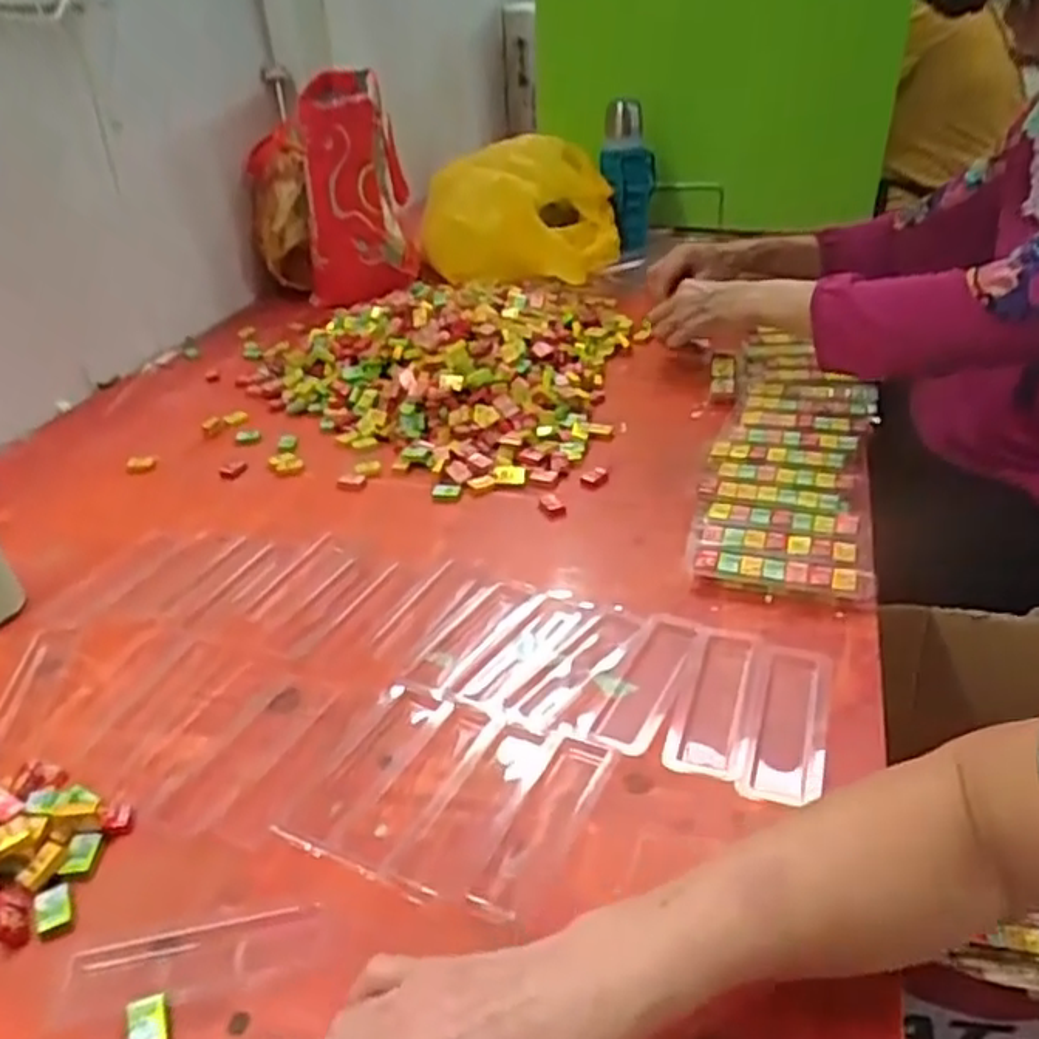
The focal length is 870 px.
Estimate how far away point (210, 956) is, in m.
0.43
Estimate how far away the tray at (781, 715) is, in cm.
55.1
